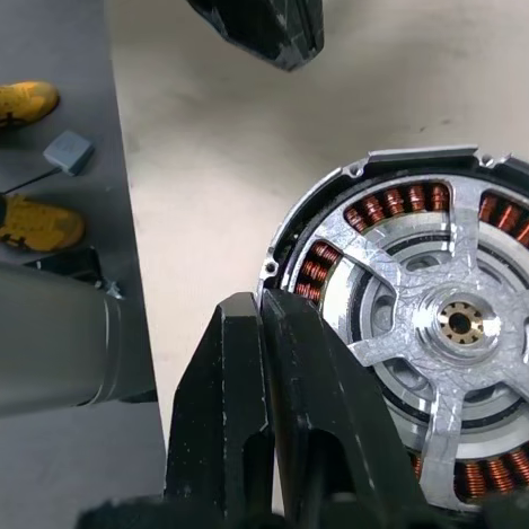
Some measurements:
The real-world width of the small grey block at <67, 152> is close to 7.8 cm.
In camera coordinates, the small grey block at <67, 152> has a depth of 83.7 cm.
